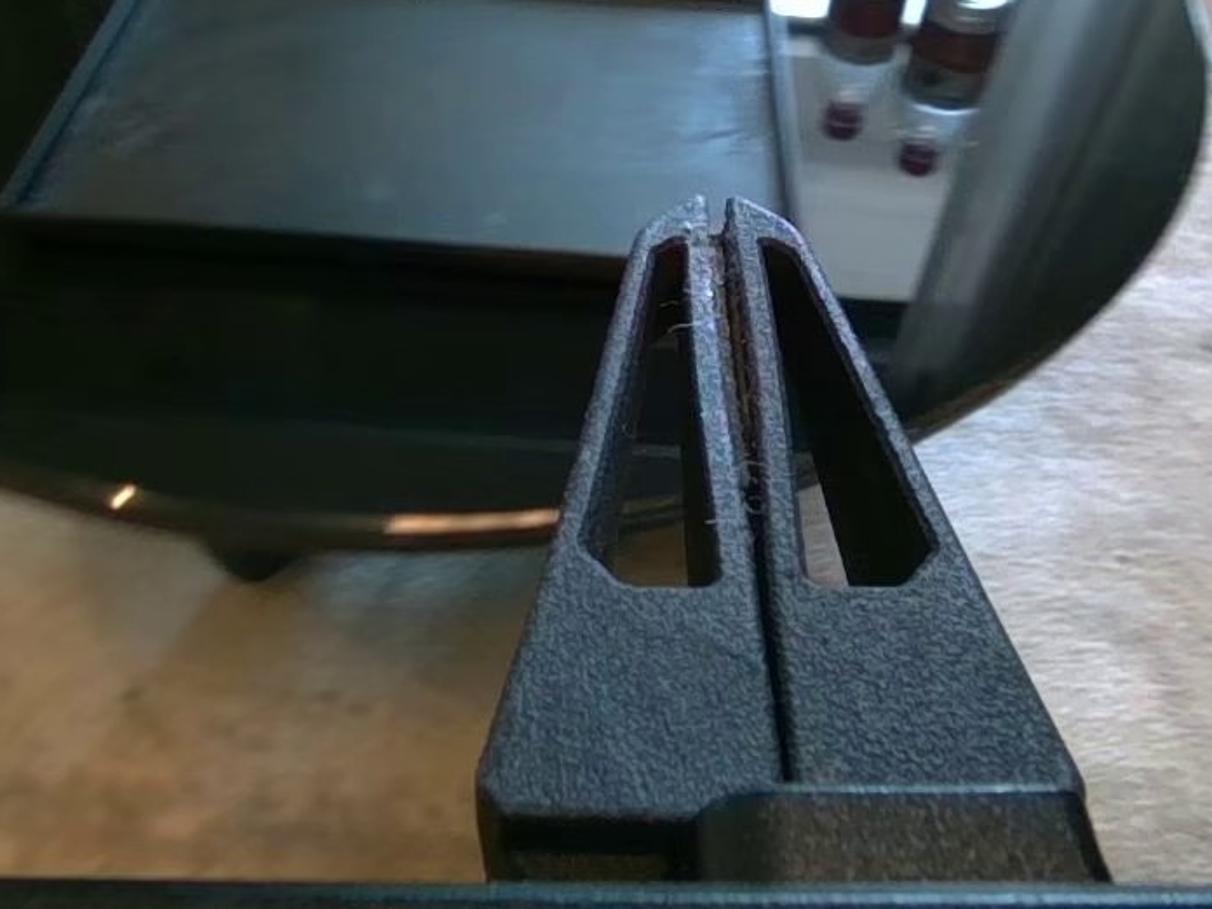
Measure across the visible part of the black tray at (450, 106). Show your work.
True span ≈ 36.6 cm
Edge pixels: (67, 82), (780, 127)
Apparent span = sqrt((780 - 67)^2 + (127 - 82)^2) = 714 px
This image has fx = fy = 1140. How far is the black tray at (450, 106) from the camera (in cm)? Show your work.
Depth = focal length * true span / apparent span = 1140 * 36.6 / 714 = 58.4 cm
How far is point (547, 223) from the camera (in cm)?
53.0
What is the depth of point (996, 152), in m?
0.595
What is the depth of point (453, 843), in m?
0.780
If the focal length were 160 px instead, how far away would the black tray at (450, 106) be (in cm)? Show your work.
Depth = focal length * true span / apparent span = 160 * 36.6 / 714 = 8.2 cm
